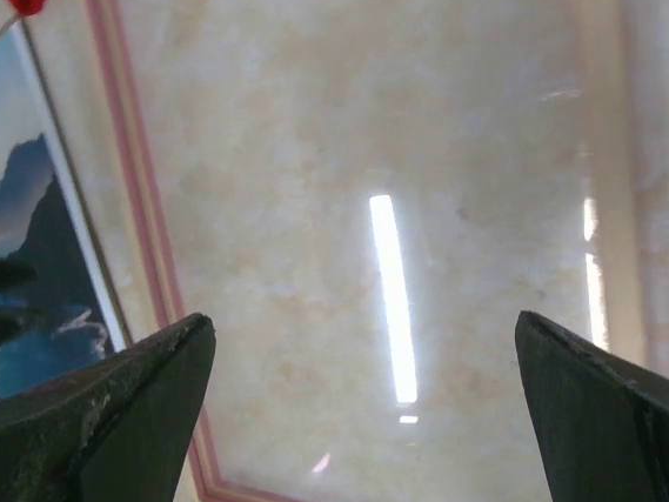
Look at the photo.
depth to the spot at pixel (483, 377): 27.2 centimeters.
shallower of the spot at pixel (102, 193) and the spot at pixel (434, 241): The spot at pixel (434, 241).
viewer distance to the spot at pixel (34, 489): 7.4 centimeters.
